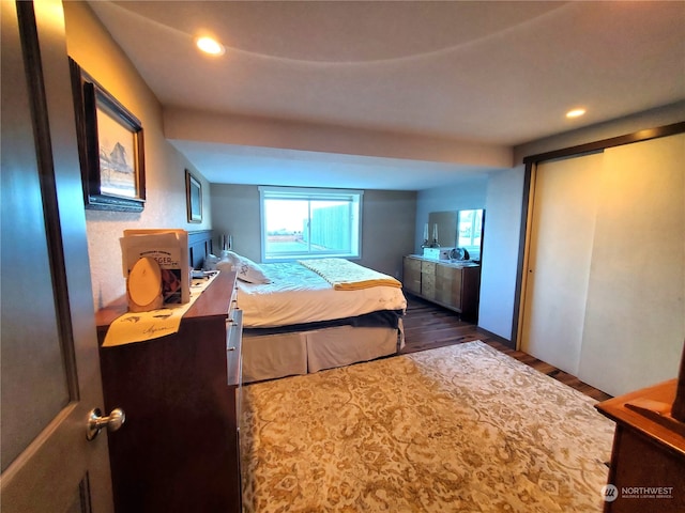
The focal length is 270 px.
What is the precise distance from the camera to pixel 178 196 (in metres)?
2.35

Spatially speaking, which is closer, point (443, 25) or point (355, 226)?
point (443, 25)

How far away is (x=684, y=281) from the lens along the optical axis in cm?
189

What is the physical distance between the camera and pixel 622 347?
224 cm

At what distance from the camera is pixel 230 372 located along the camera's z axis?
1246 millimetres

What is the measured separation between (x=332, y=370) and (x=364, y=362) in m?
0.35

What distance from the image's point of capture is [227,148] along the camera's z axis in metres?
2.26

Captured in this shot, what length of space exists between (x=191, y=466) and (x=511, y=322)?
3.28 metres

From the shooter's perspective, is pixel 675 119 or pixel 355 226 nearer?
pixel 675 119

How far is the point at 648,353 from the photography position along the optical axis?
2.09 meters

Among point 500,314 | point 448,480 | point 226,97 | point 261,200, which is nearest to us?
point 448,480

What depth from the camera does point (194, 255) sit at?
2.73 m

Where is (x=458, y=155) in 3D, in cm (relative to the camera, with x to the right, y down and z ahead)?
(118, -103, 279)

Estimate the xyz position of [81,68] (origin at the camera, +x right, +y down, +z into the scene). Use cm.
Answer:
(-94, -67, 98)

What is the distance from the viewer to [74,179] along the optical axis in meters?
0.63

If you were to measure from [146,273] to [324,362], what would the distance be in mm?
1979

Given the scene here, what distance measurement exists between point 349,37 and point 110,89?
1085 mm

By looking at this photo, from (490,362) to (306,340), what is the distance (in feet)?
6.18

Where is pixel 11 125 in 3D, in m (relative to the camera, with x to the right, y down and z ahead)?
(-0.56, -0.22, 0.46)

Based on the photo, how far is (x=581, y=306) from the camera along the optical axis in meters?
2.54

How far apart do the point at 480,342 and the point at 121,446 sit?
337 cm

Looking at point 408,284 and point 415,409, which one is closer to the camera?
point 415,409

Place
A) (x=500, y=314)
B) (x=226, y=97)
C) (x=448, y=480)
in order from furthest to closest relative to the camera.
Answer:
(x=500, y=314)
(x=226, y=97)
(x=448, y=480)
